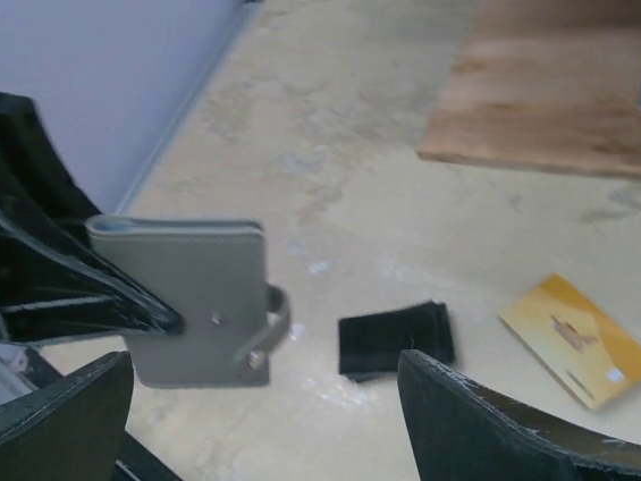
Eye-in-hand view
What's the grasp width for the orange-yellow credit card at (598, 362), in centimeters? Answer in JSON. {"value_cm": 5.7}
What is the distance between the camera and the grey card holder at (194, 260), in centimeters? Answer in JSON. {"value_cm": 21.5}
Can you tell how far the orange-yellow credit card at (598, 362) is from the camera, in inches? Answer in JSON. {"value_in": 13.5}
